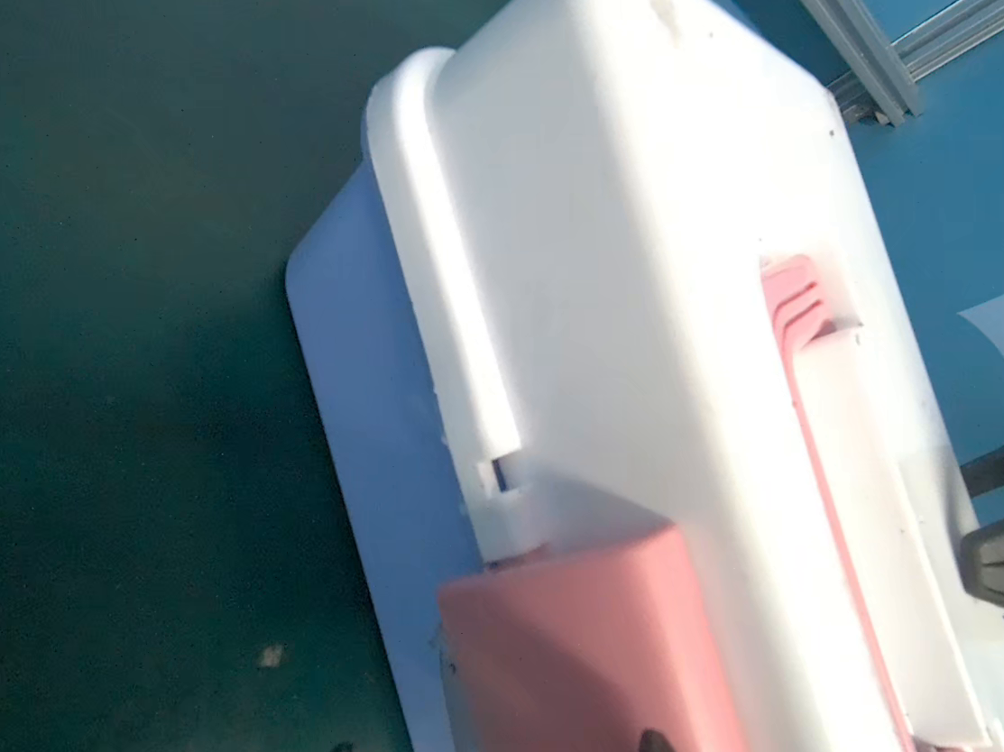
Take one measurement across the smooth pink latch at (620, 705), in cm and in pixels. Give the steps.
Physical size ≈ 4.5 cm
Opposite edges: (478, 749), (726, 673)
Apparent size = √((726 - 478)² + (749 - 673)²) = 259 px
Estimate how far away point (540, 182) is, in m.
0.11
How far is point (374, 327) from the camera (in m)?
0.15
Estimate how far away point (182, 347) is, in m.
0.16
